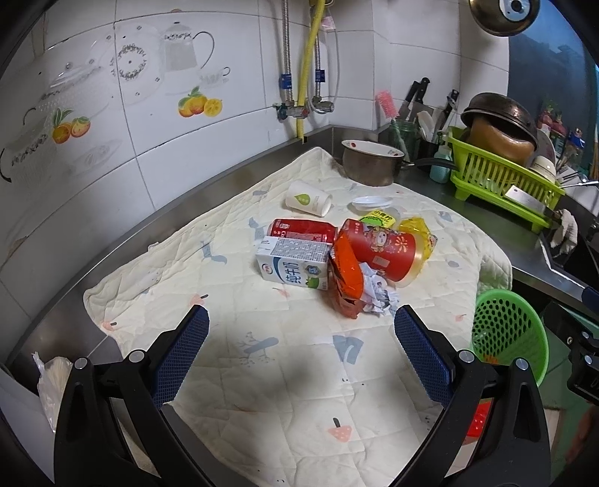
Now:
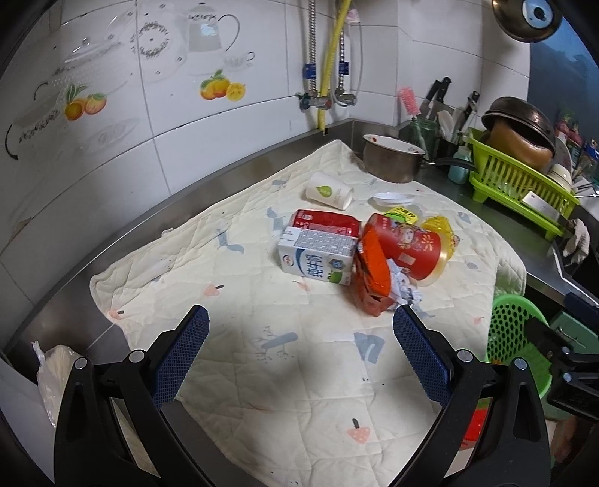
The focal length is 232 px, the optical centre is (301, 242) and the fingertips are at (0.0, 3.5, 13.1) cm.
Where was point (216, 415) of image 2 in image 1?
[204, 417]
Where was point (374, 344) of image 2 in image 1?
[352, 345]
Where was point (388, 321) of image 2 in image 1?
[366, 322]
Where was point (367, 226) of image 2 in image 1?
[340, 232]
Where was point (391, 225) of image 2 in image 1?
[363, 230]
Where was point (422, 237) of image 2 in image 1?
[395, 239]
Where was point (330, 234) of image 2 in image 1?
[305, 242]
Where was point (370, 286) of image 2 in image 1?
[342, 290]
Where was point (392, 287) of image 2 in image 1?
[366, 290]
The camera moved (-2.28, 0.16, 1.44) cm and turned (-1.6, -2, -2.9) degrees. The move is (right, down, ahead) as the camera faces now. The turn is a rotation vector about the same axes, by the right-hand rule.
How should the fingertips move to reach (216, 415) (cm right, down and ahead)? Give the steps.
Same point in image 1: (204, 417)
Lens distortion: too large to triangulate
Depth by eye ≈ 19.6 cm
Right of the camera ≈ -9.7 cm
Down from the camera ≈ 19.8 cm
From the fingertips = (right, down, depth) - fingertips = (-9.7, 19.8, 19.6) - (0.0, 3.5, 13.1) = (-9.7, 16.3, 6.5) cm
Between the fingers? no
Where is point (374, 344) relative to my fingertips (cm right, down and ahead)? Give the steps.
Same point in image 1: (352, 345)
Lens distortion: too large to triangulate
Depth by eye ≈ 26.8 cm
Right of the camera ≈ 9.3 cm
Down from the camera ≈ 13.2 cm
From the fingertips = (right, down, depth) - fingertips = (9.3, 13.2, 26.8) - (0.0, 3.5, 13.1) = (9.3, 9.7, 13.7) cm
Between the fingers? no
